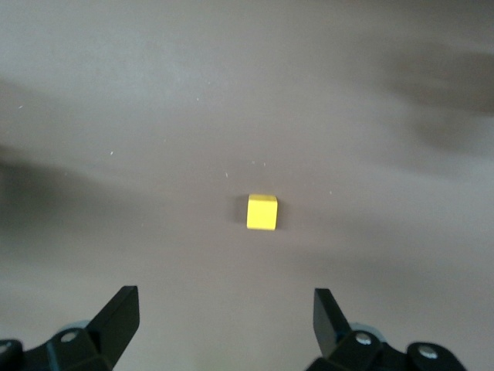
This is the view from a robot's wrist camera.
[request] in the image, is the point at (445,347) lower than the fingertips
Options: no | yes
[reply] yes
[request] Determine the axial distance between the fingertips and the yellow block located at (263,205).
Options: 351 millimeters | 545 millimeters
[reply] 351 millimeters
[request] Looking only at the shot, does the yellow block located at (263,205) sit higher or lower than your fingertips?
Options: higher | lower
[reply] higher
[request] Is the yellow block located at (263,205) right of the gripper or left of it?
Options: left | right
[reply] right
